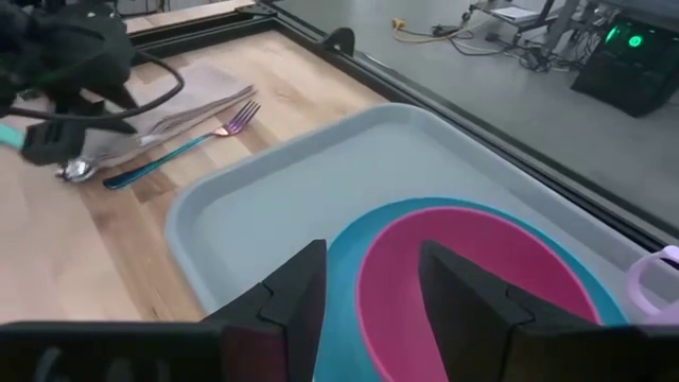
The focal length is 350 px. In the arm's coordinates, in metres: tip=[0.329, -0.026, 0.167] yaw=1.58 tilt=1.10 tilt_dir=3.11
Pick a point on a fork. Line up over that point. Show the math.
Fork: pixel (212, 134)
Going straight down, the gripper lands: below the image
Offset right in the image ≈ -0.159 m
Offset up in the image ≈ 0.287 m
Image right, in the arm's axes = (cos(yaw), sin(yaw)) = (cos(1.58), sin(1.58)) = (-0.009, 1.000)
Image up, in the arm's axes = (-sin(yaw), cos(yaw)) = (-1.000, -0.009)
Move = offset right · image right + offset up · image up = -0.159 · (-0.009, 1.000) + 0.287 · (-1.000, -0.009) = (-0.286, -0.162) m
Target = tip + move = (0.329, -0.026) + (-0.286, -0.162) = (0.043, -0.188) m
Distance to move = √((-0.286)² + (-0.162)²) = 0.329 m
Lined up before the move (within 0.02 m)? 0.329 ≥ 0.02, so no
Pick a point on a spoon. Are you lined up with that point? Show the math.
Spoon: pixel (74, 170)
Going straight down, the gripper lands: below the image
Offset right in the image ≈ -0.279 m
Offset up in the image ≈ 0.200 m
Image right, in the arm's axes = (cos(yaw), sin(yaw)) = (cos(1.58), sin(1.58)) = (-0.009, 1.000)
Image up, in the arm's axes = (-sin(yaw), cos(yaw)) = (-1.000, -0.009)
Move = offset right · image right + offset up · image up = -0.279 · (-0.009, 1.000) + 0.200 · (-1.000, -0.009) = (-0.197, -0.281) m
Target = tip + move = (0.329, -0.026) + (-0.197, -0.281) = (0.132, -0.307) m
Distance to move = √((-0.197)² + (-0.281)²) = 0.343 m
Lined up (within 0.02 m)? 0.343 ≥ 0.02, so no
